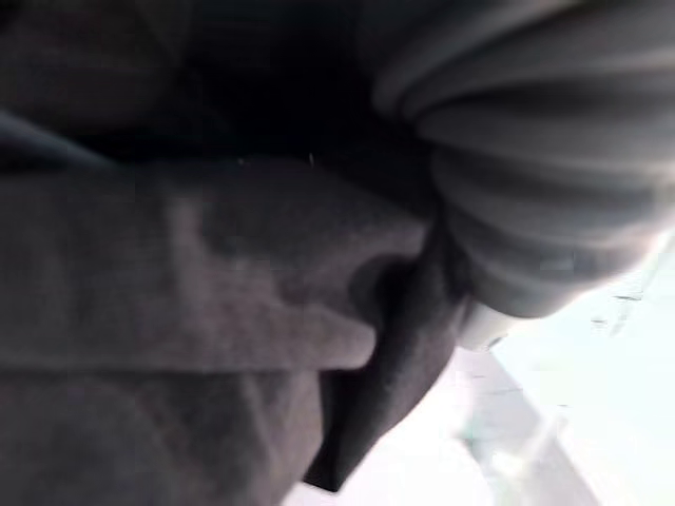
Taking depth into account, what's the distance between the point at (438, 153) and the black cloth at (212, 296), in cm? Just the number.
5.8
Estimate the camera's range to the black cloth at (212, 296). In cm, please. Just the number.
6.2
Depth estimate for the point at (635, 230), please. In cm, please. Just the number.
6.3
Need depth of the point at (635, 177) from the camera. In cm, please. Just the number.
5.6
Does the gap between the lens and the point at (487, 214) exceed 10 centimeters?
no
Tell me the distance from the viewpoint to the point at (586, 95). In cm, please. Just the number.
5.3
